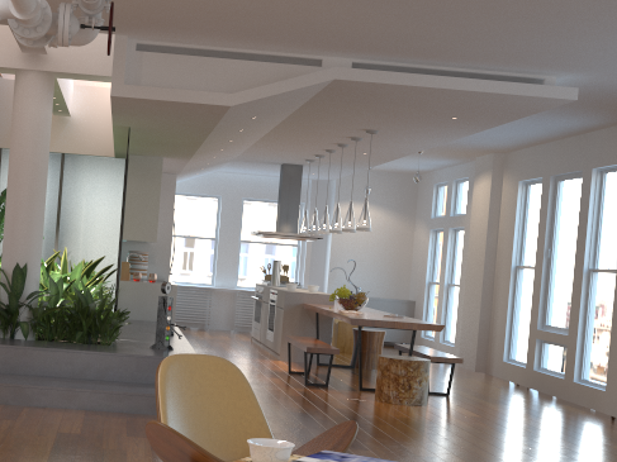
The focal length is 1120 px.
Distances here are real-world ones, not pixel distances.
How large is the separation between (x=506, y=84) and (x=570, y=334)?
401 centimetres

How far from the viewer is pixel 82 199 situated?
13.4m

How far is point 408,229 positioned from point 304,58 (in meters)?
9.81

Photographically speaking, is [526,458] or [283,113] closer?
[526,458]

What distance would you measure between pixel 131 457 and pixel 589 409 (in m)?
6.02

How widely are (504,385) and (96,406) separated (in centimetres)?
608

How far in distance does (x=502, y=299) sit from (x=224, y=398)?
30.6ft

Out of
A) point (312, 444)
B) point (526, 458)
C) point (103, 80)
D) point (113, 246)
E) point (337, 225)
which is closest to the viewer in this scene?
point (312, 444)

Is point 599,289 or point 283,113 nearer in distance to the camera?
point 283,113

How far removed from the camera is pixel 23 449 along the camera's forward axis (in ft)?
20.1

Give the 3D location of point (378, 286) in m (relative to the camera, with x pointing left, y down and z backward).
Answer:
(-1.08, 0.88, -17.95)

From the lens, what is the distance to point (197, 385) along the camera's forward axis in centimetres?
481

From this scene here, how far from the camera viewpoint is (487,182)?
14345 millimetres

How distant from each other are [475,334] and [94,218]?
4926mm

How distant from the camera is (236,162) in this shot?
1597 centimetres

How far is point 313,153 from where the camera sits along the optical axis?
1395 centimetres

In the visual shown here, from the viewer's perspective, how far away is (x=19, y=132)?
9.05 meters

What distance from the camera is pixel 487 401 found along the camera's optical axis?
10.9 m

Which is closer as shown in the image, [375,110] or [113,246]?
[375,110]

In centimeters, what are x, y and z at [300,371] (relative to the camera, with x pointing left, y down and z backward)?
(8, 153, -1222)

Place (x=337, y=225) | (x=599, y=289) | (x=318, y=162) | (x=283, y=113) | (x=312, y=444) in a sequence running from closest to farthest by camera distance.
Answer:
(x=312, y=444) < (x=283, y=113) < (x=599, y=289) < (x=337, y=225) < (x=318, y=162)

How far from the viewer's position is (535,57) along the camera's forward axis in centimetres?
802

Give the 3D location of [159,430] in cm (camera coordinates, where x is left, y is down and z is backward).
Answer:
(56, 76, -418)
